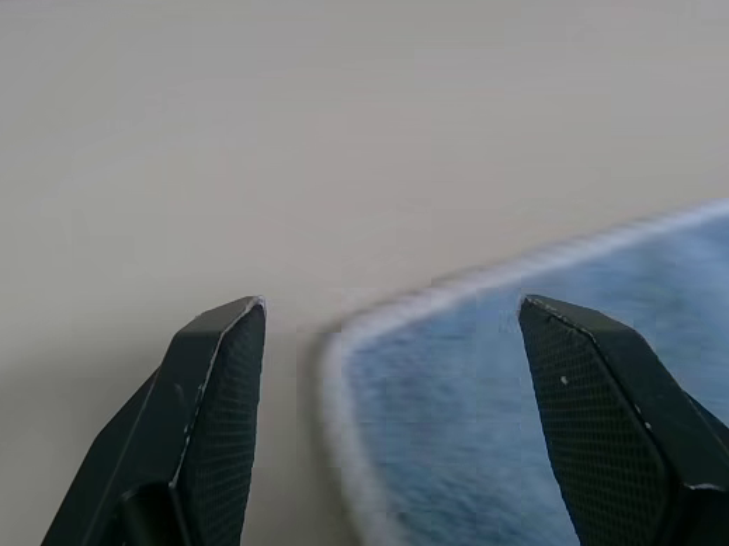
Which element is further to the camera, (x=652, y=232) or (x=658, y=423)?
(x=652, y=232)

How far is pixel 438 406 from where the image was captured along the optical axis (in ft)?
0.446

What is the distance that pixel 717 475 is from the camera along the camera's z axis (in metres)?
0.061

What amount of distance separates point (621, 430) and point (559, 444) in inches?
0.78

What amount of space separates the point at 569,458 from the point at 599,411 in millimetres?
13

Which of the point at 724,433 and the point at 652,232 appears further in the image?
the point at 652,232

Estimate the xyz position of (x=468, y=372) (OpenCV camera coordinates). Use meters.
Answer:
(0.026, 0.025, 0.143)

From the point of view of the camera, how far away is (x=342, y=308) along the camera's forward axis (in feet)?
0.509

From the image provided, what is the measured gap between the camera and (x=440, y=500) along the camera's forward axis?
0.390 feet

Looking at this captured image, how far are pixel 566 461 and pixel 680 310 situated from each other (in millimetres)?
94

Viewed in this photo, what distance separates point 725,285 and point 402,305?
0.307 feet

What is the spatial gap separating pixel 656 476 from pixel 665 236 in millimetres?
133

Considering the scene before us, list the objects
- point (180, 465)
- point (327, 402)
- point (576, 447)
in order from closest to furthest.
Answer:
point (180, 465), point (576, 447), point (327, 402)

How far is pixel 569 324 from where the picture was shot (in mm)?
83

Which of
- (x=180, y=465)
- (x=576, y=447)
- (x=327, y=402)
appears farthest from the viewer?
(x=327, y=402)

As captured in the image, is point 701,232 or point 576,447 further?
point 701,232

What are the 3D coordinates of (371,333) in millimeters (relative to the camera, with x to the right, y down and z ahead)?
(2, 16, 150)

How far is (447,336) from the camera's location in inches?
5.94

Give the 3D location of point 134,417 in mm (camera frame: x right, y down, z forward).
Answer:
(-28, 17, 65)

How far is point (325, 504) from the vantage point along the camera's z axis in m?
0.116

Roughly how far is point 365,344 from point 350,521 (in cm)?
4.7

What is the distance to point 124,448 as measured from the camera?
2.42 inches

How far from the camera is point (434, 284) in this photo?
0.531 feet
